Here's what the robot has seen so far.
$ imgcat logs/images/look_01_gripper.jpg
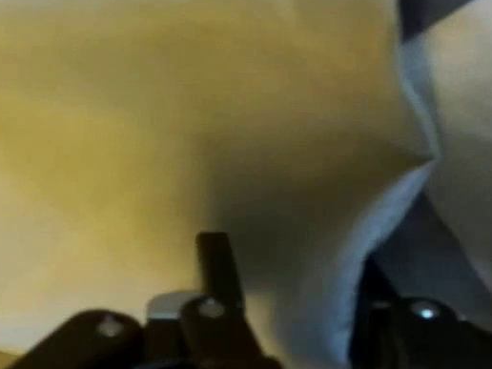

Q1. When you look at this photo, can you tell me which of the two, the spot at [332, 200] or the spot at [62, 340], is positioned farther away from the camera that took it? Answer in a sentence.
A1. As for the spot at [332, 200] and the spot at [62, 340], the farther away is the spot at [332, 200].

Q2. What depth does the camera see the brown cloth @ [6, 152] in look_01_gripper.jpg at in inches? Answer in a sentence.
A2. Relative to the camera, the brown cloth @ [6, 152] in look_01_gripper.jpg sits at a depth of 7.7 inches.

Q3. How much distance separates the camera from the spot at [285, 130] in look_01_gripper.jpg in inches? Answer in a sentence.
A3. The depth of the spot at [285, 130] in look_01_gripper.jpg is 6.4 inches.

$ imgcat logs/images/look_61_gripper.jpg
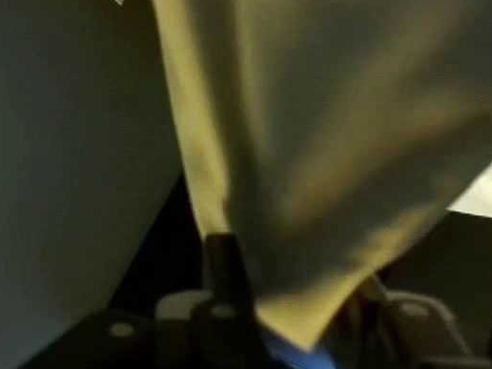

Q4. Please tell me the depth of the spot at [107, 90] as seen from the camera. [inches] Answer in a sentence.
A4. The distance from the camera to the spot at [107, 90] is 78.4 inches.

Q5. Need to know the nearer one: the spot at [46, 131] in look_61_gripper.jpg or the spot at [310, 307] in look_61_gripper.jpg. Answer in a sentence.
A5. In the depth comparison of the spot at [46, 131] in look_61_gripper.jpg and the spot at [310, 307] in look_61_gripper.jpg, the closer one is the spot at [310, 307] in look_61_gripper.jpg.

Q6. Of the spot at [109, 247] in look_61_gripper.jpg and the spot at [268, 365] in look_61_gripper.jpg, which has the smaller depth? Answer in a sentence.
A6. Of the two, the spot at [109, 247] in look_61_gripper.jpg and the spot at [268, 365] in look_61_gripper.jpg, the one nearest the camera is the spot at [268, 365] in look_61_gripper.jpg.

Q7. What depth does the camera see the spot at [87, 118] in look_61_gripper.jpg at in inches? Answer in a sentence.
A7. By my estimate, the spot at [87, 118] in look_61_gripper.jpg is 77.7 inches from the camera.

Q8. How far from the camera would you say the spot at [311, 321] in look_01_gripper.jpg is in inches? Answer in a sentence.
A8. In camera coordinates, the spot at [311, 321] in look_01_gripper.jpg has a depth of 6.8 inches.

